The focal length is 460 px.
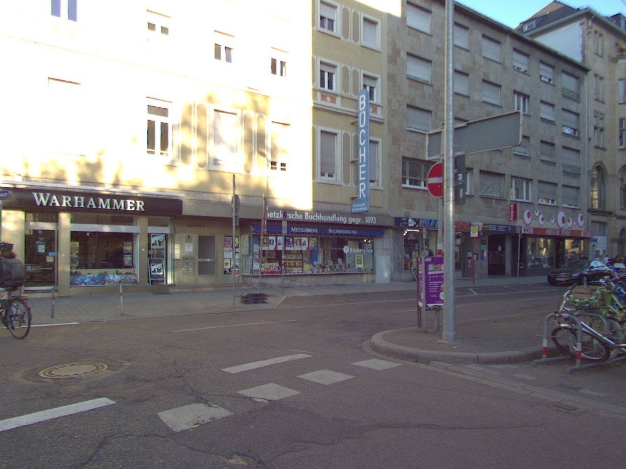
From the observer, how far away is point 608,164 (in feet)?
135

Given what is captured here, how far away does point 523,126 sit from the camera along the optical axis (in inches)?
271

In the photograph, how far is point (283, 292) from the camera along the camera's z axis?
63.6 ft

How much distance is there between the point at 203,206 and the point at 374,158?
415 inches

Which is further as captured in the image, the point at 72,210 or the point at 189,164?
the point at 189,164

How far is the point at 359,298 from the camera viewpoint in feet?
59.6

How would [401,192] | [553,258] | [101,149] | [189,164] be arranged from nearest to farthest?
[101,149] → [189,164] → [401,192] → [553,258]

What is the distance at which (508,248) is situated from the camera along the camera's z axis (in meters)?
31.7

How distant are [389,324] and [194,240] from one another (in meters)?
11.7

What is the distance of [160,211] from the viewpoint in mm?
17206

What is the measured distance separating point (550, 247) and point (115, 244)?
100 ft

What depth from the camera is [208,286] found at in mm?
19716

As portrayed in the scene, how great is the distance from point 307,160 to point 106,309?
39.4 ft

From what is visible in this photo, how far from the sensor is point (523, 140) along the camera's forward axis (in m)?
6.85

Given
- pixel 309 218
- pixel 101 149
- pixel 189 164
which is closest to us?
pixel 101 149

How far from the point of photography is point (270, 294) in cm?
1832

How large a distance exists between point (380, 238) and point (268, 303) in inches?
430

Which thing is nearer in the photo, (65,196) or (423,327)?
(423,327)

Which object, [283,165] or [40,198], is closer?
[40,198]

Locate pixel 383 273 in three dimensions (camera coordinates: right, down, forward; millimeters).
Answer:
(3658, 1980, 24276)

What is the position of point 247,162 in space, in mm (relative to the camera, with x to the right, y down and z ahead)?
(-2904, -3075, 20171)

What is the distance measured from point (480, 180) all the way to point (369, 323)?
23.0 meters

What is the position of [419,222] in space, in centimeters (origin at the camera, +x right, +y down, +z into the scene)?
(590, -64, 2576)
